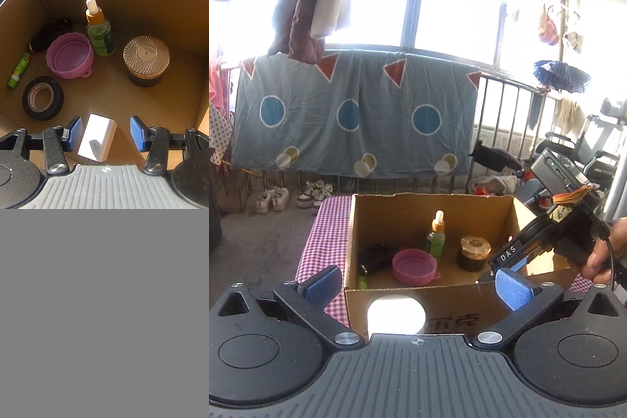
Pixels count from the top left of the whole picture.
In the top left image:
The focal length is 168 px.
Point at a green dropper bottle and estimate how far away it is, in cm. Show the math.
Location: (99, 32)
Edges: (86, 28), (110, 24)
Size in pixels = sqrt((110 - 86)^2 + (28 - 24)^2) = 24 px
Physical size: about 3.0 cm
Depth = focal length * physical size / size in pixels = 168 * 3.0 / 24 = 21.0 cm
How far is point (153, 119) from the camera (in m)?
0.196
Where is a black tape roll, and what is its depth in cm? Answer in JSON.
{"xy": [43, 98], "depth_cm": 22.7}
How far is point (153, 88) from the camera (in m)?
0.212
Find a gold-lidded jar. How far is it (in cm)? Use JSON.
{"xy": [145, 59], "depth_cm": 18.3}
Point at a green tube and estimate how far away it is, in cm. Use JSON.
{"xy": [18, 70], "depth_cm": 24.8}
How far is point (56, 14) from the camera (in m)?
0.269
